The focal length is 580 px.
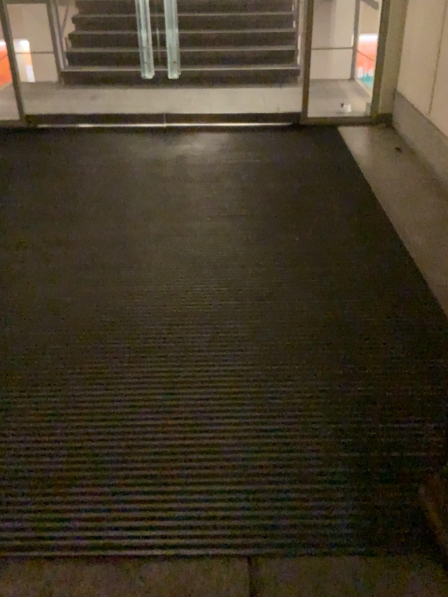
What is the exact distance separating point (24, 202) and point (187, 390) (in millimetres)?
2197

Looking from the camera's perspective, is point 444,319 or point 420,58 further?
point 420,58

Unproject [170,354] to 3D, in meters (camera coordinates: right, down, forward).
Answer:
(-0.21, 0.23, 2.36)

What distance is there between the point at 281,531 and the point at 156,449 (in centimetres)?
50

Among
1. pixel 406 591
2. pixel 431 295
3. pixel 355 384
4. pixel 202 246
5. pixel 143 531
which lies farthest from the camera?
pixel 202 246

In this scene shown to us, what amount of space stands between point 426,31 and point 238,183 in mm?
1723

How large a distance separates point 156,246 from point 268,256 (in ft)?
2.04

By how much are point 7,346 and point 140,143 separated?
9.27ft

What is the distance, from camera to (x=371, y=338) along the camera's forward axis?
2.42 metres

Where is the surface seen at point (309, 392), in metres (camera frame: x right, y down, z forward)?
(0.31, 0.34, 2.14)

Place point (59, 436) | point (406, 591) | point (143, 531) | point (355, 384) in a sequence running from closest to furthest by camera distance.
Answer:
point (406, 591) < point (143, 531) < point (59, 436) < point (355, 384)

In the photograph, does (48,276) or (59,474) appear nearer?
(59,474)

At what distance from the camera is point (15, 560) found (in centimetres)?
159

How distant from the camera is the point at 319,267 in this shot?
2.94m

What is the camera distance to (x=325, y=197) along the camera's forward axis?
12.2 ft

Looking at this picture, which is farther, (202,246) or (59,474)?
(202,246)

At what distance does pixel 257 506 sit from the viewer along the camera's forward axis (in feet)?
5.64

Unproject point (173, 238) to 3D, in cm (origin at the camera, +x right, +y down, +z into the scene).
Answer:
(-29, -34, 328)

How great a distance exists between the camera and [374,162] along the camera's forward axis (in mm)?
4307

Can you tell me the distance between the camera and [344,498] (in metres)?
1.73

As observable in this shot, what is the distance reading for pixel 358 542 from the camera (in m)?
1.60

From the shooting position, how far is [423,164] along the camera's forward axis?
417 cm

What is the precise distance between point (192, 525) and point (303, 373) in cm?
77
